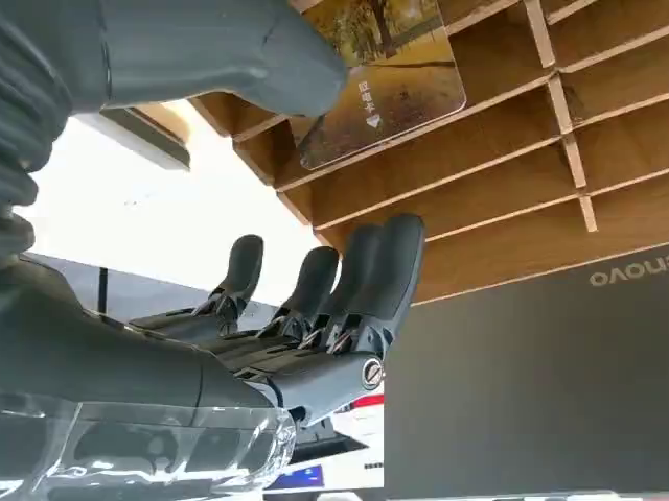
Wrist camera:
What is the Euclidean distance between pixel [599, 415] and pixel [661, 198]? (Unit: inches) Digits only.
5.1
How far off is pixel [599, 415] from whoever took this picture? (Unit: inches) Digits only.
9.5
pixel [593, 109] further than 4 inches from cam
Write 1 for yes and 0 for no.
1
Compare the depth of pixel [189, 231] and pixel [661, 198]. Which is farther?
pixel [189, 231]
